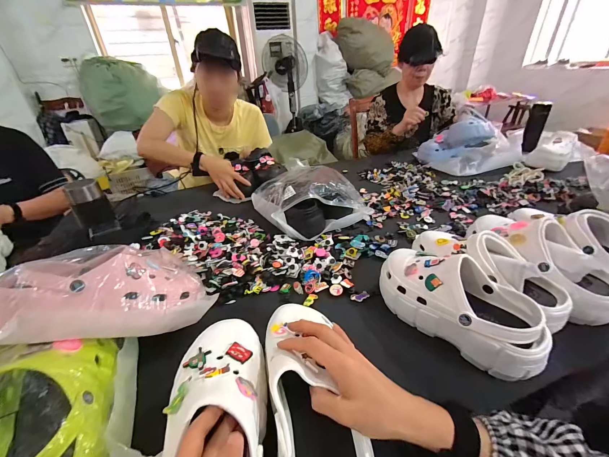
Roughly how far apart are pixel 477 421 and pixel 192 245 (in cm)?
63.7

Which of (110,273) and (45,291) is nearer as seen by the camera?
(45,291)

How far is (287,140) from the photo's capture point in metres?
1.50

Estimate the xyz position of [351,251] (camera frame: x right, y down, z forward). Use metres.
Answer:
(0.108, 0.052, 0.618)

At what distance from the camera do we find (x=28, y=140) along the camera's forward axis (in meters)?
0.99

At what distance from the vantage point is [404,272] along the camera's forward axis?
459mm

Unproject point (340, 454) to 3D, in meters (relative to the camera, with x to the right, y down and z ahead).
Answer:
(0.036, 0.230, 0.275)

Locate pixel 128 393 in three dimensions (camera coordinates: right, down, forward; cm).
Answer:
(-23.2, 21.7, 35.4)

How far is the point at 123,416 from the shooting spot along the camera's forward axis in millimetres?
326

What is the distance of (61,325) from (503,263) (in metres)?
0.64

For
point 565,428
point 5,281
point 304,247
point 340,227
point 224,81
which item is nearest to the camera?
point 565,428

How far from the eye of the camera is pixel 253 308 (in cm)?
51.2

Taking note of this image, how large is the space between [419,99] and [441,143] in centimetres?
34.7

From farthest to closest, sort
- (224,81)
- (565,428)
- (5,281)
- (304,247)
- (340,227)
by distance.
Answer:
1. (224,81)
2. (340,227)
3. (304,247)
4. (5,281)
5. (565,428)

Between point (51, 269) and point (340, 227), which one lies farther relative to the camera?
point (340, 227)

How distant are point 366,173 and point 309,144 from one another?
0.64 meters

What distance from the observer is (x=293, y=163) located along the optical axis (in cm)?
89.2

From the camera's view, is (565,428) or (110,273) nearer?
(565,428)

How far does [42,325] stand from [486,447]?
1.662 feet

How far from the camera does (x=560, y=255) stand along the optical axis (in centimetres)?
44.2

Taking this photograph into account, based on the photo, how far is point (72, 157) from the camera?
186.5cm

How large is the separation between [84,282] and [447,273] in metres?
0.52

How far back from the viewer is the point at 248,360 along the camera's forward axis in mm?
323
